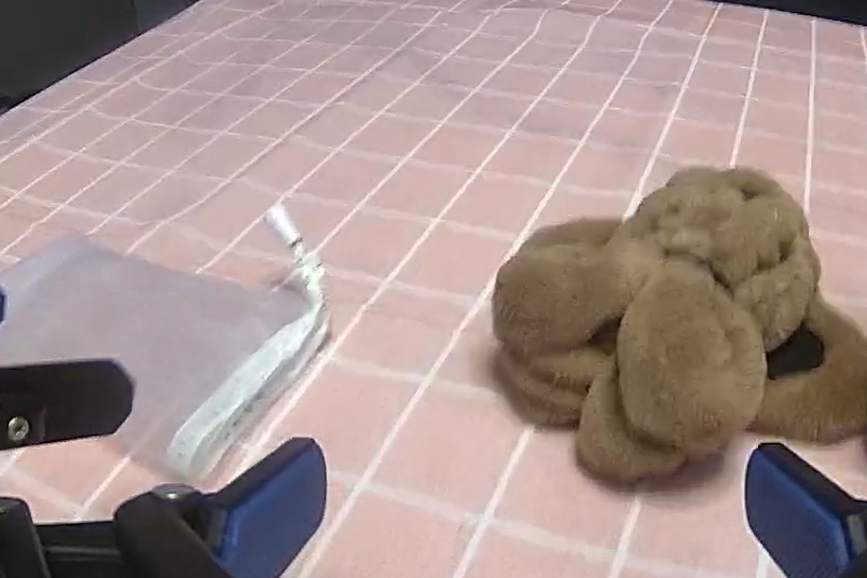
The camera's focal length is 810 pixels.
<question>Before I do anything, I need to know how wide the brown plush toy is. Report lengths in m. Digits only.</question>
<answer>0.102</answer>
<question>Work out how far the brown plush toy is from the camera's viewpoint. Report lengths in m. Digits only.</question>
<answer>0.210</answer>
